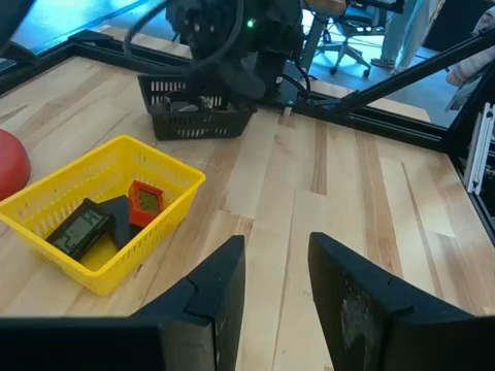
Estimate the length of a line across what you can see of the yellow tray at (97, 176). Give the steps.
Real span ≈ 14.8 cm
Edges: (45, 256), (154, 149)
Span in pixels = √((154 - 45)² + (256 - 149)²) = 153 px
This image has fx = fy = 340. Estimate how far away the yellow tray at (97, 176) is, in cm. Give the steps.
Depth = focal length · real span / span in pixels = 340 · 14.8 / 153 = 32.9 cm
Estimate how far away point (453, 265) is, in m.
0.401
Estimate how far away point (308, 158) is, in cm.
51.5
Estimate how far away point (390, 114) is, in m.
0.639
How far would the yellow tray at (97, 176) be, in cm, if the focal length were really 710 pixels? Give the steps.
Depth = focal length · real span / span in pixels = 710 · 14.8 / 153 = 68.7 cm
